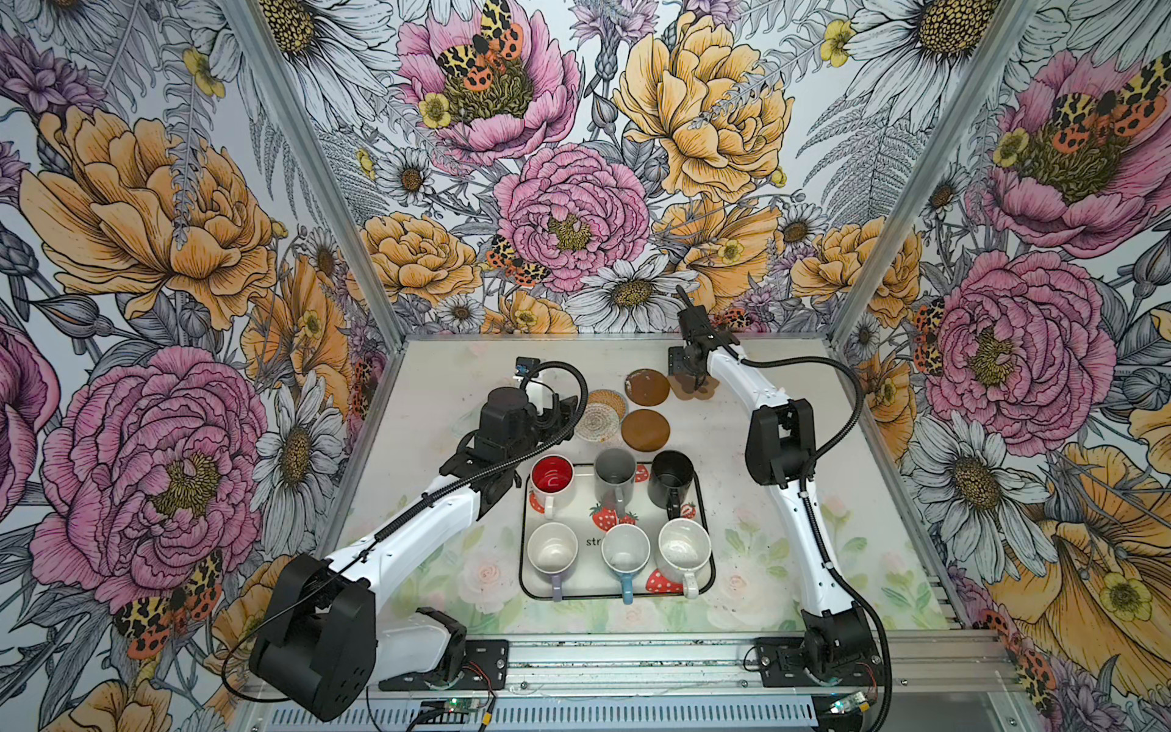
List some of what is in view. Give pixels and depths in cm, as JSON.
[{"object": "grey mug", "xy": [614, 476], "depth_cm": 93.6}, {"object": "white mug purple handle", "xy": [552, 548], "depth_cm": 86.6}, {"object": "red interior mug", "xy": [551, 474], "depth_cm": 94.9}, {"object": "white mug blue handle", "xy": [624, 550], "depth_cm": 86.2}, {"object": "black mug", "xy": [671, 476], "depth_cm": 94.8}]
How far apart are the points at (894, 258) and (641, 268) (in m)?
0.577
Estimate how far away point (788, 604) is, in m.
0.824
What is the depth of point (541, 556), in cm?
85.4
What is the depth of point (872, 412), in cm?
114.6
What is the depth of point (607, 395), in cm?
110.8
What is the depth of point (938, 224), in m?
0.928
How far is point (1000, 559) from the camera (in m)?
0.779
